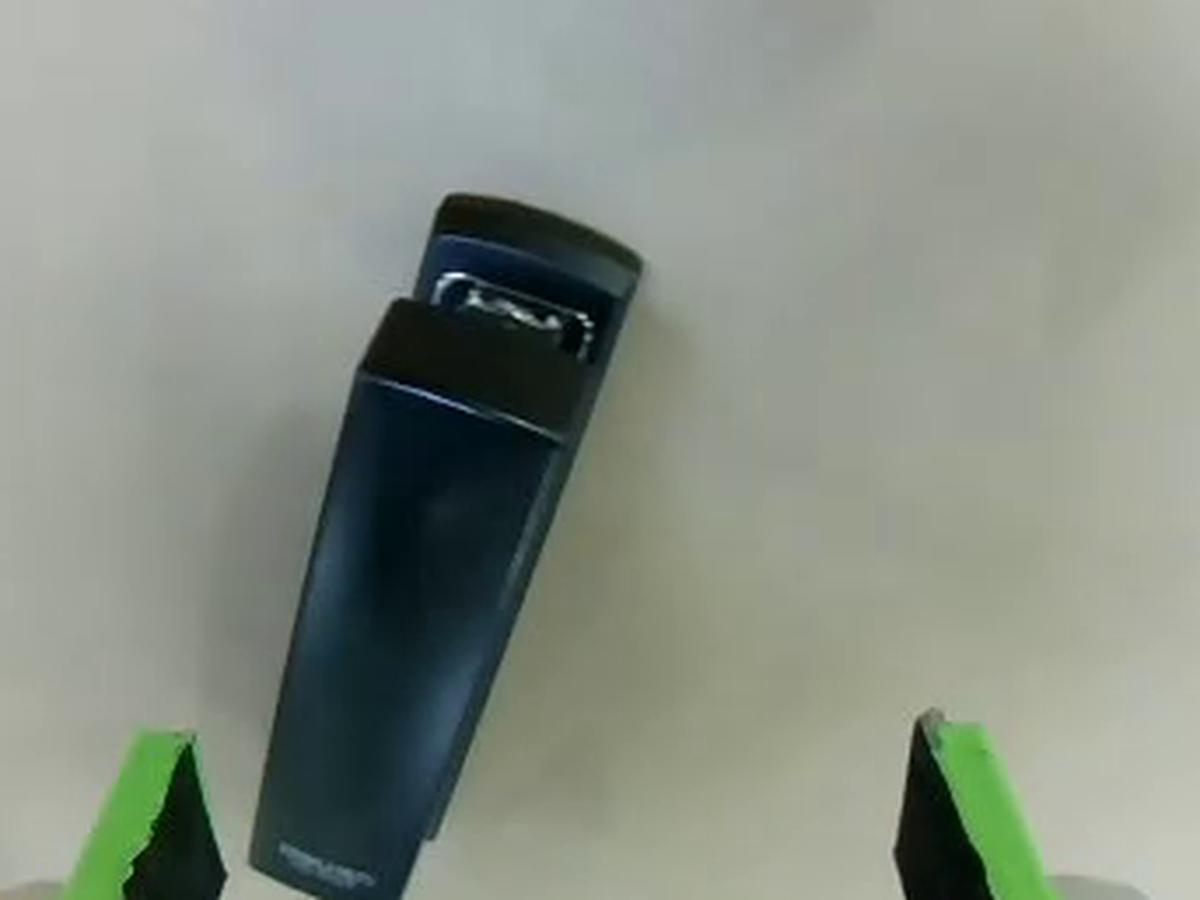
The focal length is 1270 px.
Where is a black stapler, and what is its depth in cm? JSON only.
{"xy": [481, 372], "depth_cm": 15.1}
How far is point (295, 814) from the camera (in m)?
0.188
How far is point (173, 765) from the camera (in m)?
0.123
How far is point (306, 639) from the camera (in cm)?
16.7
